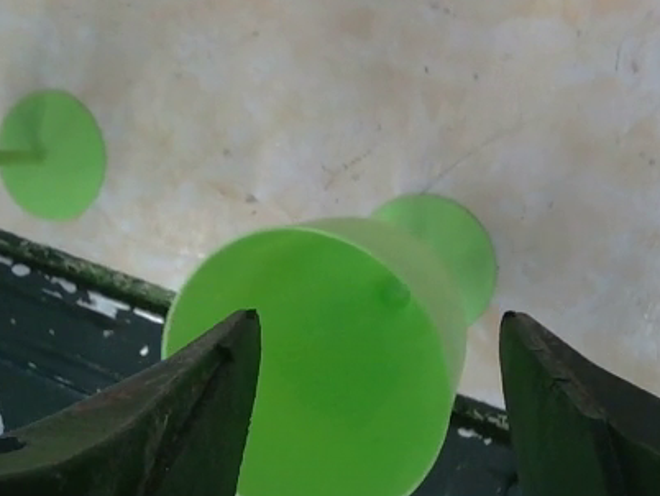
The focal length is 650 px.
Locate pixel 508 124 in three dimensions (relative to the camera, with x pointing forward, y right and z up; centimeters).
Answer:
(30.4, 8.6, 6.0)

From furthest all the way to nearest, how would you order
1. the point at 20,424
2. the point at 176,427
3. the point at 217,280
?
1. the point at 20,424
2. the point at 217,280
3. the point at 176,427

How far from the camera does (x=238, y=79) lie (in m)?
0.348

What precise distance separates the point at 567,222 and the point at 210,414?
0.236 metres

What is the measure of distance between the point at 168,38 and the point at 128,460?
1.048 feet

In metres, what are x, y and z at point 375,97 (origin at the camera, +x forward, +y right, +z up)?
(0.324, 0.023, 0.076)

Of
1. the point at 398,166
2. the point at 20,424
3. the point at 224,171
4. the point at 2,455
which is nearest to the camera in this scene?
the point at 2,455

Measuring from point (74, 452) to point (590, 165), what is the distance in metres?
0.273

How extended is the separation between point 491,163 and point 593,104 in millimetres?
55

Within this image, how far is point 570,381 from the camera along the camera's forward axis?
0.097m

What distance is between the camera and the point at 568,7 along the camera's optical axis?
28.7 cm

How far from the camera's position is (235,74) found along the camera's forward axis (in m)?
0.348

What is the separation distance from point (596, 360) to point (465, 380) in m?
0.067

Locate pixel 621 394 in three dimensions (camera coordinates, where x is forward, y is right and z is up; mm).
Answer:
(91, 43, -22)

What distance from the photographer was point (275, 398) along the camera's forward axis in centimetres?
21.7

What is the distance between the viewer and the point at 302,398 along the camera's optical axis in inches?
8.75

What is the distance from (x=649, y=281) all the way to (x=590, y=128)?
7.8 centimetres

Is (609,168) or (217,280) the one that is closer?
(217,280)

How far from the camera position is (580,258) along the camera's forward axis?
30.1cm

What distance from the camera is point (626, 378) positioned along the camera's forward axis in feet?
0.988

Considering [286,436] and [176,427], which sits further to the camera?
[286,436]

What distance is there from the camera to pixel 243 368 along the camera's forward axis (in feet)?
0.445
